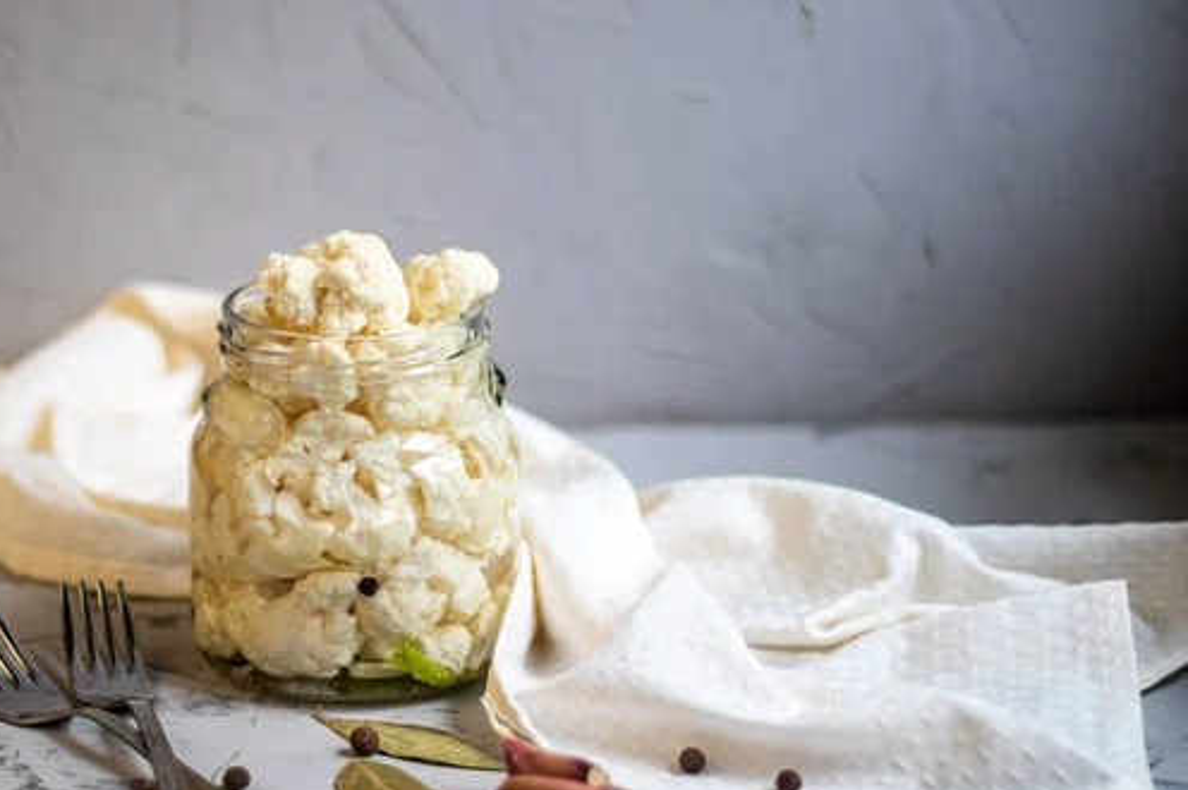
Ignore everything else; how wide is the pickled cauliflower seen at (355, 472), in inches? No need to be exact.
3

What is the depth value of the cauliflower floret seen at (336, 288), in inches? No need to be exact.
28

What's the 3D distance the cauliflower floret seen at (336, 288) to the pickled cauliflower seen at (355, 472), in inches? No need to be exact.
2

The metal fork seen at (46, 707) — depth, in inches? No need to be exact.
29

